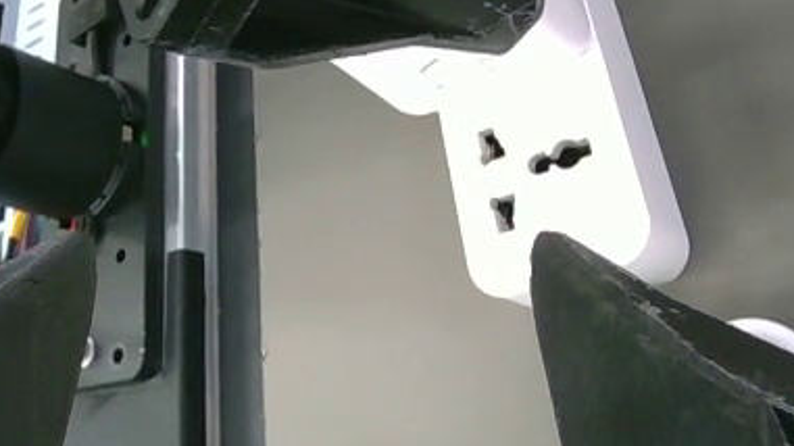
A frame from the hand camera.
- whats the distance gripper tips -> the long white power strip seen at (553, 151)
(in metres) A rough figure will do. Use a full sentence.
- From the end effector fingertips to the long white power strip seen at (553, 151) it is 0.09 metres.
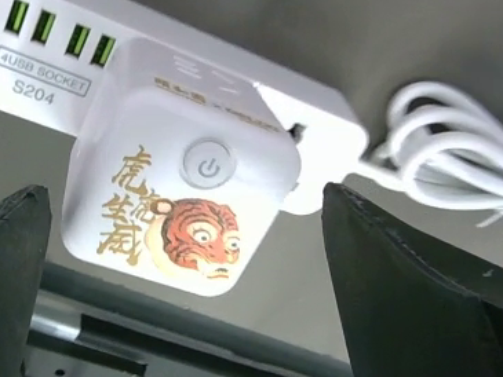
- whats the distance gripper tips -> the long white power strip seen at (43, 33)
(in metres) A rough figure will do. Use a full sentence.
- From the end effector fingertips to the long white power strip seen at (43, 33) it is 0.08 metres.
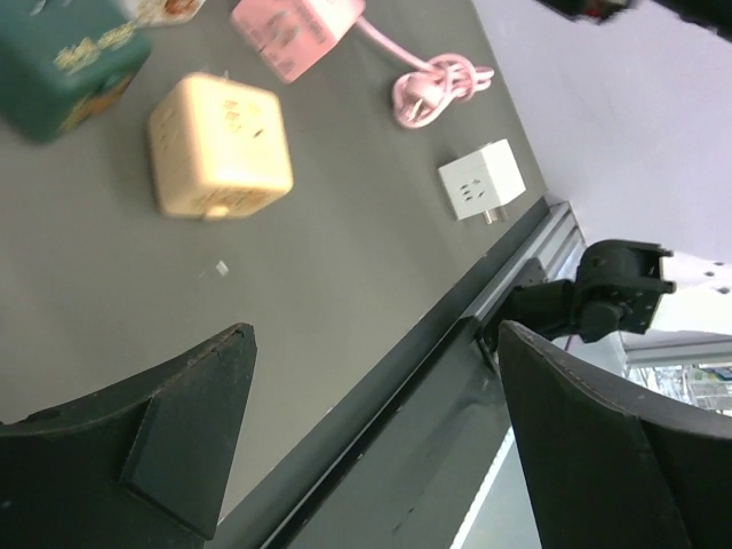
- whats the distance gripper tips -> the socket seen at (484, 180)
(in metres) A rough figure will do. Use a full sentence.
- From the end effector fingertips to the socket seen at (484, 180) it is 0.33 metres.
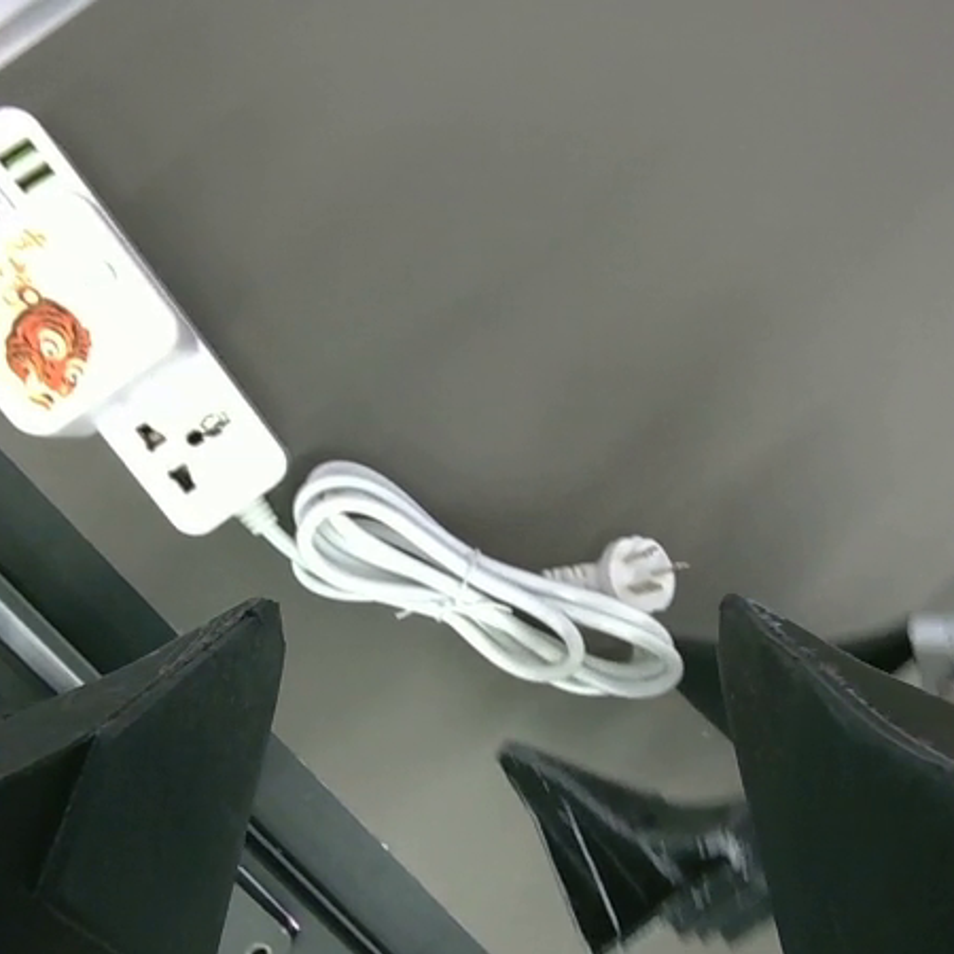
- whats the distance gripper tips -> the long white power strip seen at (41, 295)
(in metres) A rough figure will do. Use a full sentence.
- From the end effector fingertips to the long white power strip seen at (41, 295) it is 0.18 metres.
